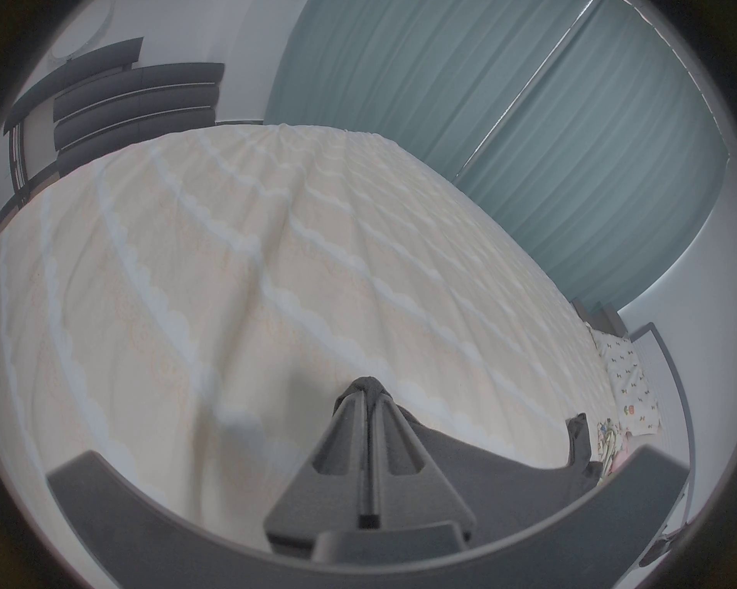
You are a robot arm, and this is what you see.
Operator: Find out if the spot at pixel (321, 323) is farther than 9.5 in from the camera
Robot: No.
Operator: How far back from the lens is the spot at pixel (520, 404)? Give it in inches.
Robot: Roughly 7.3 in.
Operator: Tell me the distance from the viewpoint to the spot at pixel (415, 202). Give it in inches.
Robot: Roughly 15.1 in.
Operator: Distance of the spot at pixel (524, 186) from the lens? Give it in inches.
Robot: Roughly 36.2 in.
